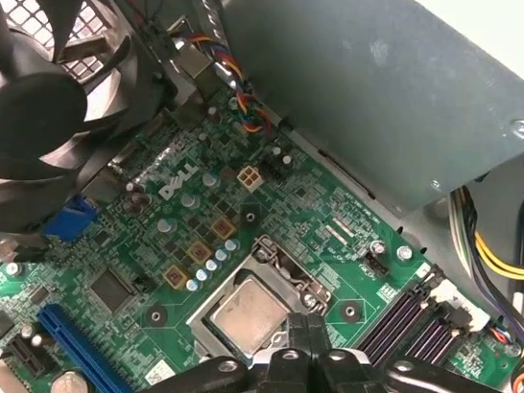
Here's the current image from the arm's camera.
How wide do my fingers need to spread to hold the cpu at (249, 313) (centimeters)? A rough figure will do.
approximately 3 cm
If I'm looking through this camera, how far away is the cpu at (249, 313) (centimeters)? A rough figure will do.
approximately 20 cm
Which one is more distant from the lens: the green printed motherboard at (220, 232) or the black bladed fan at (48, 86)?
the green printed motherboard
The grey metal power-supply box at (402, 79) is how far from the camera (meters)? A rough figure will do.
approximately 0.11 m
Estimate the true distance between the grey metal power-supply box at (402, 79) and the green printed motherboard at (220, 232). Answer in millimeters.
approximately 135 mm
